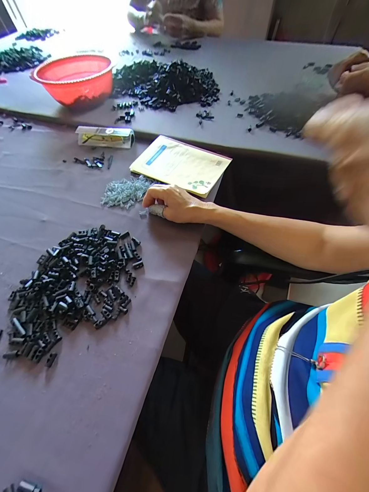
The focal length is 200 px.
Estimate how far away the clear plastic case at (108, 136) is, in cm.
55.5
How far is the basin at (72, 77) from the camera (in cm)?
64.6
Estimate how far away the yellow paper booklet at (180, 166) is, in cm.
48.6
